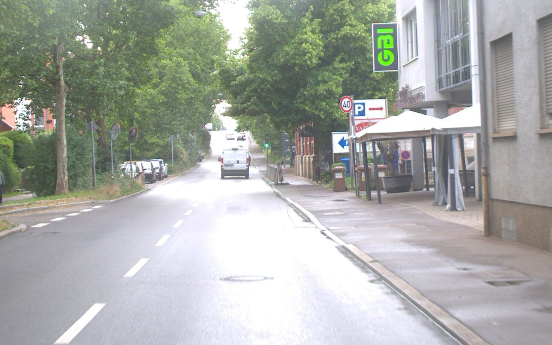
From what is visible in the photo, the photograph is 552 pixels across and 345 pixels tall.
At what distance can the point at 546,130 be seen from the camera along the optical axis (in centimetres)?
1736

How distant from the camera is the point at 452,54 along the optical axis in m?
37.7

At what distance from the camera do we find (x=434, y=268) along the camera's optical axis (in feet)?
50.9

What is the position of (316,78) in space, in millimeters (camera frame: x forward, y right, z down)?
(61573, 2072, -4762)

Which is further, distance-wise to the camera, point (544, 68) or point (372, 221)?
point (372, 221)

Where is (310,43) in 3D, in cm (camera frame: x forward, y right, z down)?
(6056, 171, -644)

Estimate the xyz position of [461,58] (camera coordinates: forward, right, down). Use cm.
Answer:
(3623, 556, -338)

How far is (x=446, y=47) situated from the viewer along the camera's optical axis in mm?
39191

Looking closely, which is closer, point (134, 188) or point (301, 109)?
point (134, 188)

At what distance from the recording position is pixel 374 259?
56.2 feet

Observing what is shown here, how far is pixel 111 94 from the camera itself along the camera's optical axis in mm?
56105

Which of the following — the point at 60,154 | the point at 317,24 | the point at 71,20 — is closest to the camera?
the point at 71,20

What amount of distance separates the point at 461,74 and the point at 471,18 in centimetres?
208

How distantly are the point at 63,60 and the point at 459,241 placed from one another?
96.6 ft

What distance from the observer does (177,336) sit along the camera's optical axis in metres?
10.3

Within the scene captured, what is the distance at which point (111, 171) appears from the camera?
57731 mm

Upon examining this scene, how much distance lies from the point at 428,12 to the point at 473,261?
2512 cm

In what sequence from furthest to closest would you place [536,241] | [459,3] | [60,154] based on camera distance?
[60,154], [459,3], [536,241]

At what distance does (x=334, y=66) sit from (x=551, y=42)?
44343 millimetres

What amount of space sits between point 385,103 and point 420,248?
33.7 m

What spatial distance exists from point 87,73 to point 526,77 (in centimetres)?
3501

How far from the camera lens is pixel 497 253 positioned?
17.2 metres

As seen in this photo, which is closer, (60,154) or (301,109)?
(60,154)
